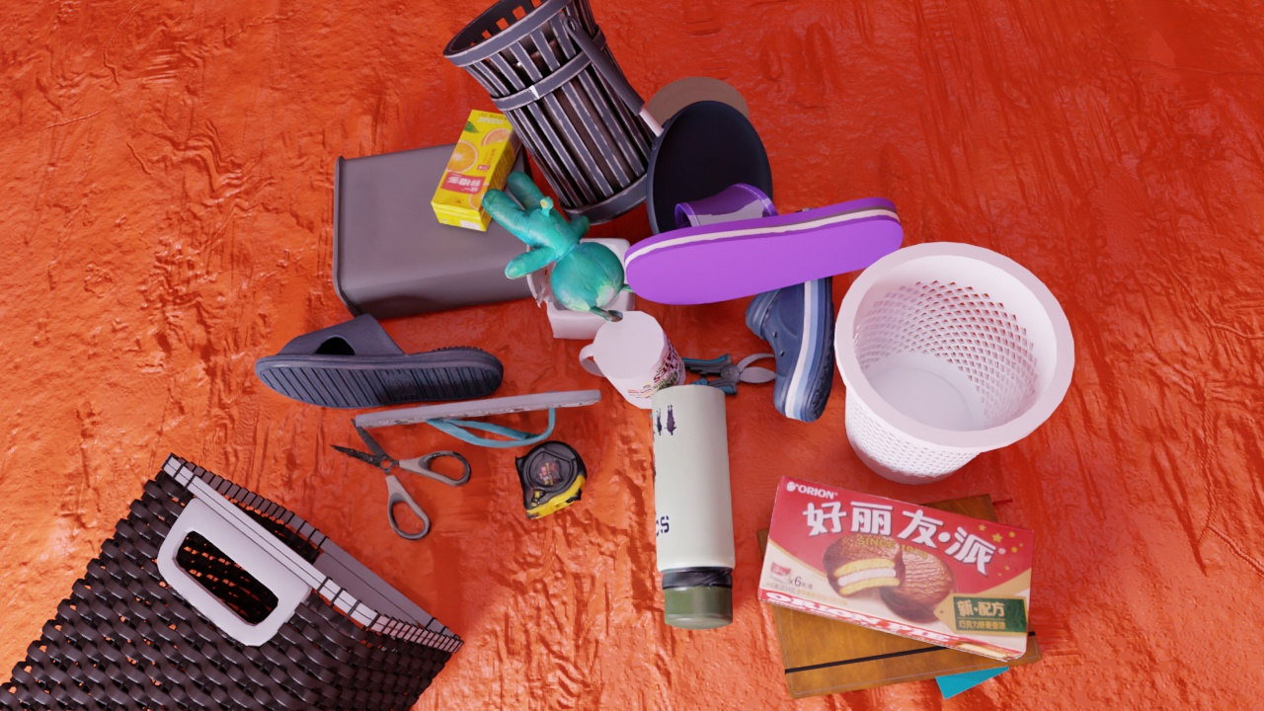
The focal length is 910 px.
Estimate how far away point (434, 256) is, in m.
1.008
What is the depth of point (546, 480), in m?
0.921
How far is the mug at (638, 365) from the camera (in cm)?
94.8
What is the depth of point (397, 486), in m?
0.970
